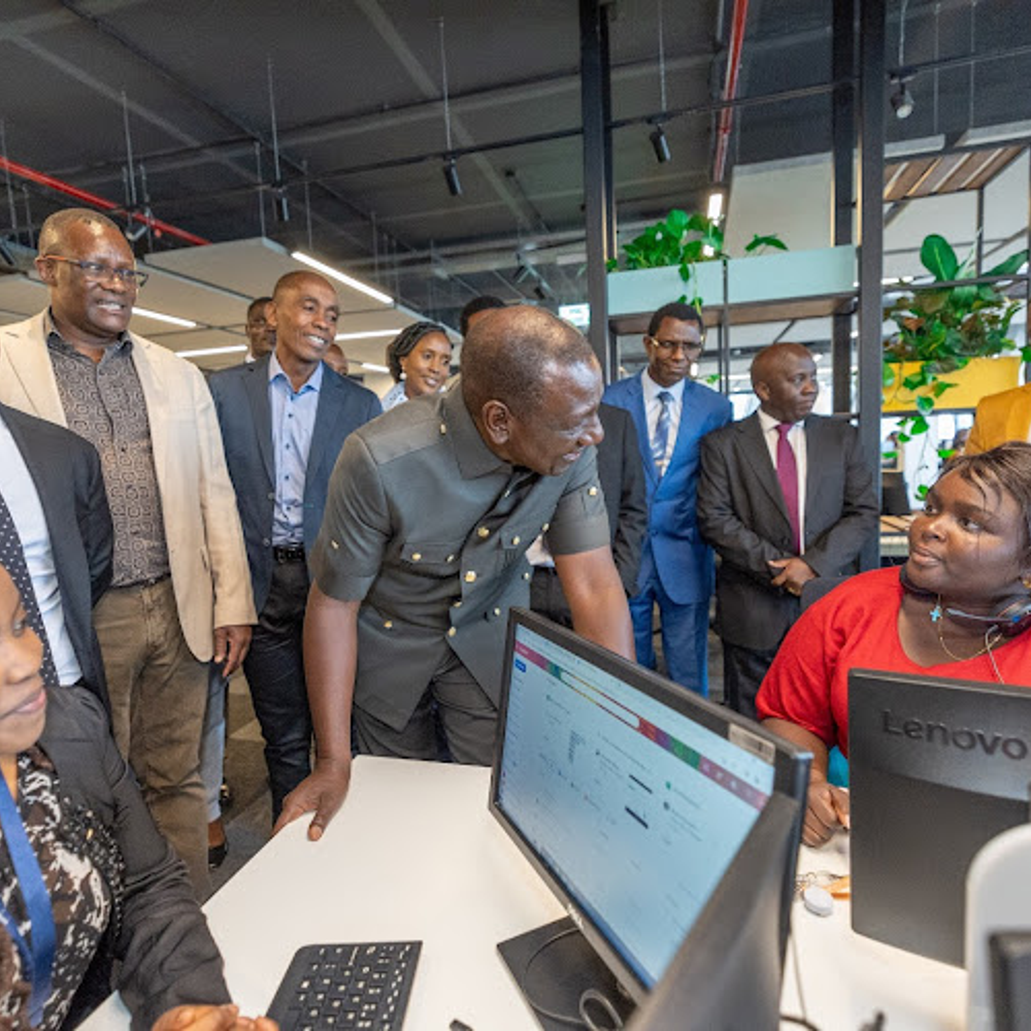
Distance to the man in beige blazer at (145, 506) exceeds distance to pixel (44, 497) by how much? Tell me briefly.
Roughly 0.32 m farther from the camera.
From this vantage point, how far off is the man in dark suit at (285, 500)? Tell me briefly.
Depth: 2.21 m.
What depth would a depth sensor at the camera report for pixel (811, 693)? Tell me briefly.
Depth: 1.43 m.
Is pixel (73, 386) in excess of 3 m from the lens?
no
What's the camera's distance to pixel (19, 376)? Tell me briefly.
Maybe 1.75 m.
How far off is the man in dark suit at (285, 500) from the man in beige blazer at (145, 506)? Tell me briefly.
Just about 0.44 m.
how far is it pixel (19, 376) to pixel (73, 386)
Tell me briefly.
Close to 0.10 m.
